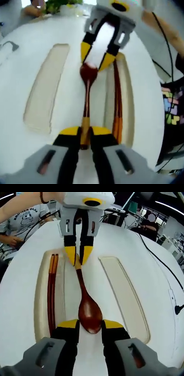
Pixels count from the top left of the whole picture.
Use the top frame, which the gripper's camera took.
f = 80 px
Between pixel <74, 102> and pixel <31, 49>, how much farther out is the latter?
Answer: Close to 4.6 cm.
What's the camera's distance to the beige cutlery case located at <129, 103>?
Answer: Approximately 15.3 cm.
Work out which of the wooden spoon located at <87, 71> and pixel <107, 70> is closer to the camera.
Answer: Looks like the wooden spoon located at <87, 71>.
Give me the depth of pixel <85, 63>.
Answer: 16.5 cm or so.
